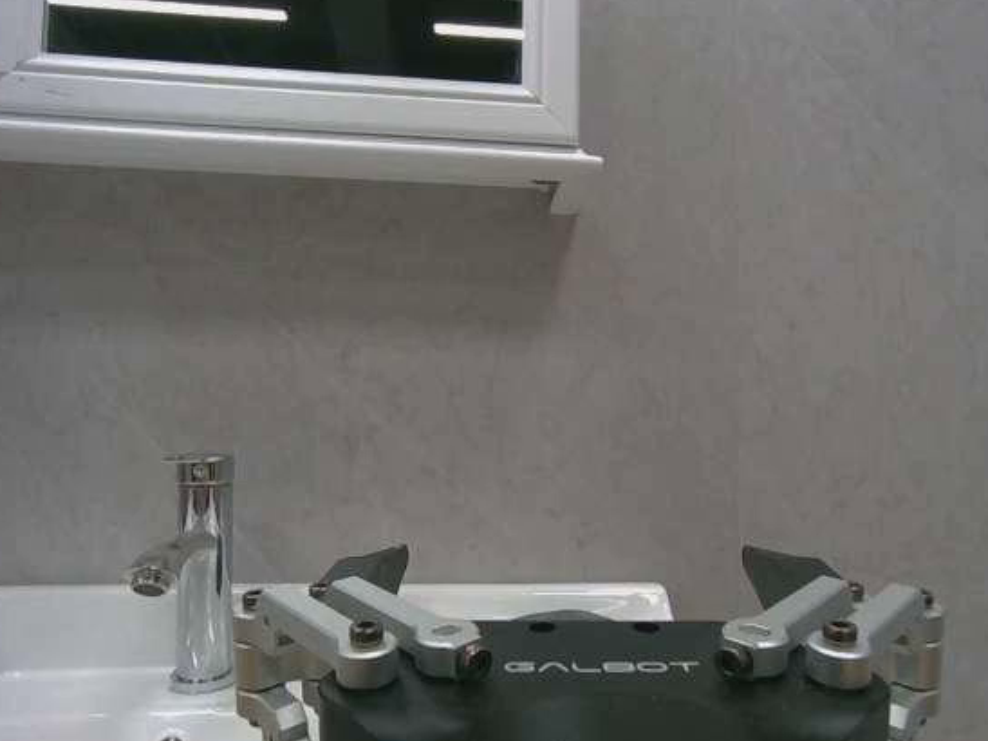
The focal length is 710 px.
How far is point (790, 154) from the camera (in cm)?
72.9
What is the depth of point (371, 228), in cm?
67.7
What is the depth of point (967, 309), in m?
0.738
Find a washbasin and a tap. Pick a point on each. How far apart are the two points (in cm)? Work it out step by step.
Washbasin: pixel (83, 731), depth ≈ 51.2 cm
Tap: pixel (208, 501), depth ≈ 56.0 cm
Offset across the image ≈ 17.5 cm
Depth offset = 56.0 - 51.2 = 4.8 cm
Total distance = √(offset across the image² + depth offset²) = √(17.5² + 4.8²) = 18.1 cm
